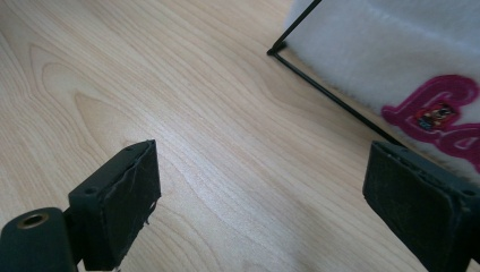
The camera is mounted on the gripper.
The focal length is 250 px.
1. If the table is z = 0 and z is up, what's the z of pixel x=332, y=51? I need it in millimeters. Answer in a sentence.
It's 28 mm up.
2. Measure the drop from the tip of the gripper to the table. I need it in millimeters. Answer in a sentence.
I'd estimate 34 mm.
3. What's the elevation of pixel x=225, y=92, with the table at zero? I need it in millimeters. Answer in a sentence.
It's 0 mm up.
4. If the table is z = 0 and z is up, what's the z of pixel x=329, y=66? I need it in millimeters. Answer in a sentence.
Its height is 17 mm.
